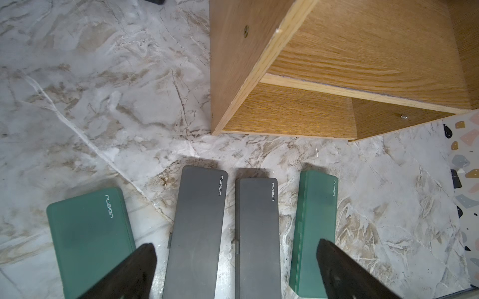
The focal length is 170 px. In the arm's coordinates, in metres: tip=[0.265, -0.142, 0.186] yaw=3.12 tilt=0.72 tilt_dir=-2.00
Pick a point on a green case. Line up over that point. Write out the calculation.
Green case: pixel (92, 236)
Spot straight below the gripper: (200, 213)
Offset right in the picture ≈ -0.126 m
Offset up in the picture ≈ -0.018 m
Picture right, in the arm's axes = (cos(yaw), sin(yaw)) = (cos(3.12), sin(3.12)) = (-1.000, 0.022)
Picture up, in the arm's axes = (-sin(yaw), cos(yaw)) = (-0.022, -1.000)
Move = offset right × picture right + offset up × picture up = -0.126 × (-1.000, 0.022) + (-0.018) × (-0.022, -1.000) = (0.126, 0.015) m
New position = tip + move = (0.265, -0.142) + (0.126, 0.015) = (0.391, -0.127) m
Distance to move = √(0.126² + 0.015²) = 0.127 m
Already lined up (within 0.02 m)? 0.127 ≥ 0.02, so no
